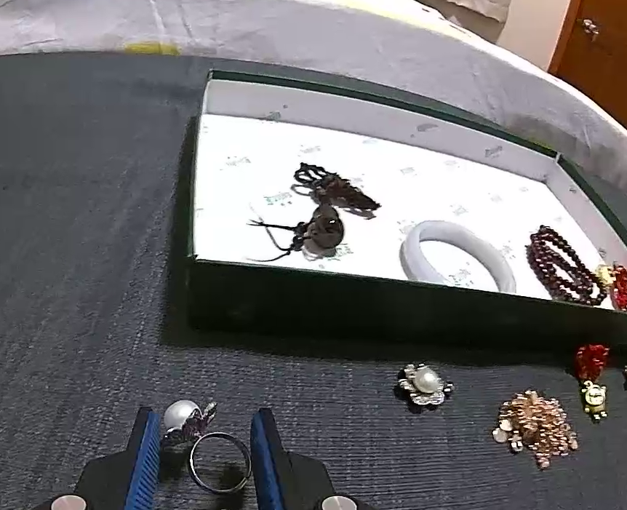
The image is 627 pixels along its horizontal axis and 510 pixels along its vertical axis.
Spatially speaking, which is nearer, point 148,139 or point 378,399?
point 378,399

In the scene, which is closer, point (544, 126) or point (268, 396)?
point (268, 396)

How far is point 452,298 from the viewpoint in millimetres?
170

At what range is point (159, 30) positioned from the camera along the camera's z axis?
502 mm

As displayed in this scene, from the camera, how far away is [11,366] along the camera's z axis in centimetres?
12.9

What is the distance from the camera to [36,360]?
134mm

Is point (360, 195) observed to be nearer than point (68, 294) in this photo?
No

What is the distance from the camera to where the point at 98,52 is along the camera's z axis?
0.460 meters

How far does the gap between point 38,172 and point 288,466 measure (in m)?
0.224

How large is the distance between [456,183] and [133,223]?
23.6cm

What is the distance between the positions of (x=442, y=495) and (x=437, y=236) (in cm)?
15.2

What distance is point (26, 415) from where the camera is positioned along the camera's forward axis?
4.65 inches

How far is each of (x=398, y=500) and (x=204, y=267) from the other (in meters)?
0.103

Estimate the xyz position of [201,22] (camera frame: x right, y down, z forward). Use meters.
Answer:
(-0.125, -0.301, 0.507)

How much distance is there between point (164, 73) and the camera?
422 mm

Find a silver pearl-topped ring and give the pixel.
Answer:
(206, 447)

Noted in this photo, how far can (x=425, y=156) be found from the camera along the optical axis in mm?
350

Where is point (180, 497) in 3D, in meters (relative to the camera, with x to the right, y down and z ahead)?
(-0.037, 0.072, 0.115)
